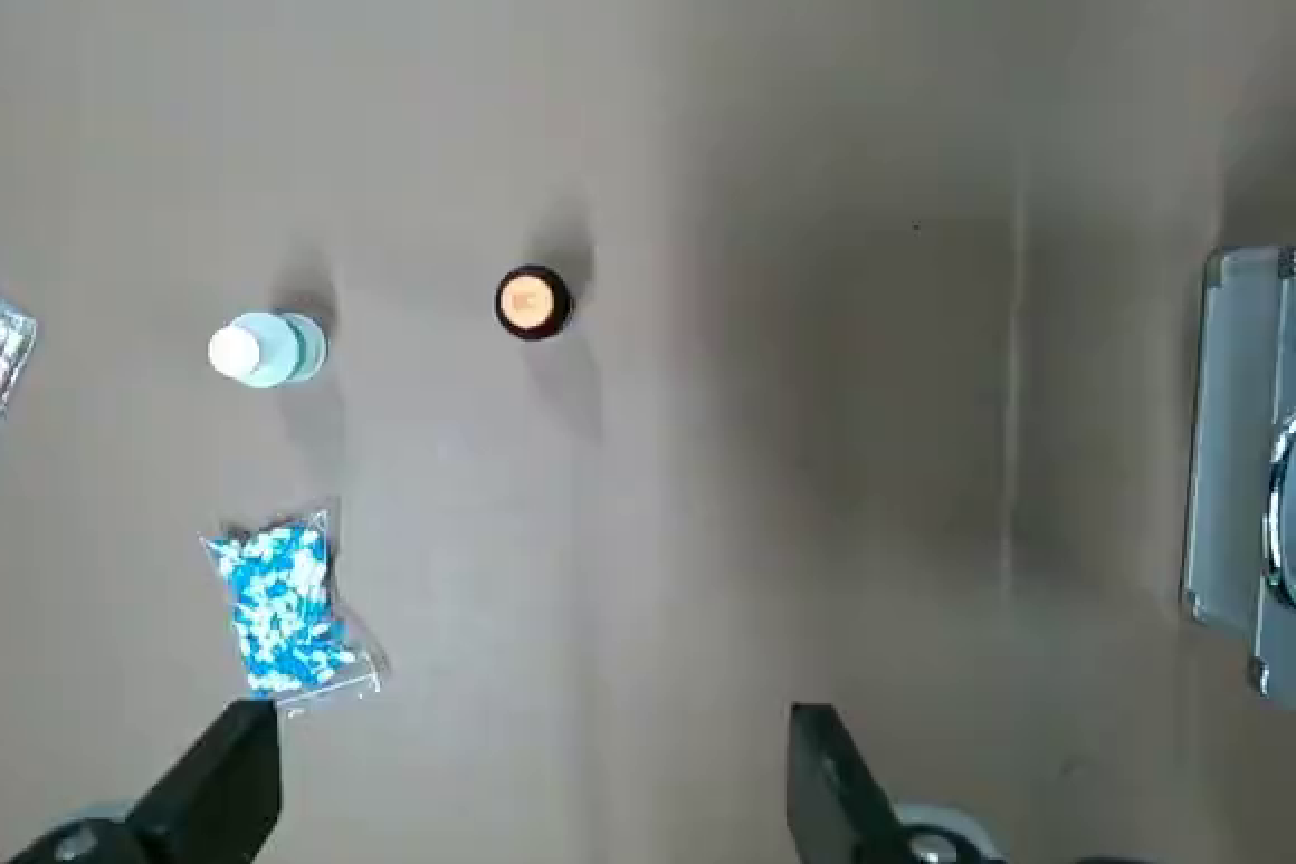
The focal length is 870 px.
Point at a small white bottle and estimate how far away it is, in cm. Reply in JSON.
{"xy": [264, 351], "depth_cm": 50.6}
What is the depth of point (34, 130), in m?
0.573
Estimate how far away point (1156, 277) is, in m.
0.568
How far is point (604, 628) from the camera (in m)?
0.606
